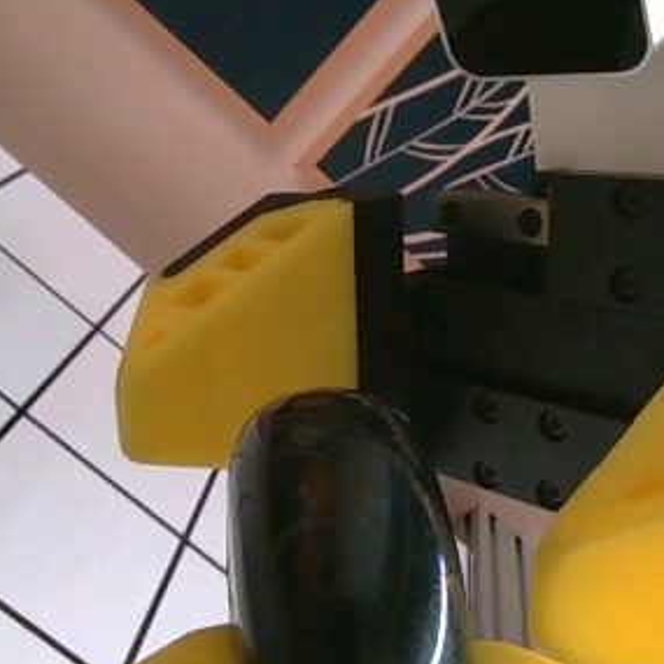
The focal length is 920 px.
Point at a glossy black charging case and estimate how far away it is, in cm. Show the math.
Pixel: (350, 632)
Endpoints: (248, 657), (466, 630)
Size in the image = sqrt((466 - 248)^2 + (657 - 630)^2) = 220 px
Actual size ≈ 1.8 cm
Depth = focal length * actual size / size in the image = 920 * 1.8 / 220 = 7.5 cm
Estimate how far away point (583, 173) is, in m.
0.171
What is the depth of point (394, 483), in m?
0.081
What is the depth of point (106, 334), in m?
0.526
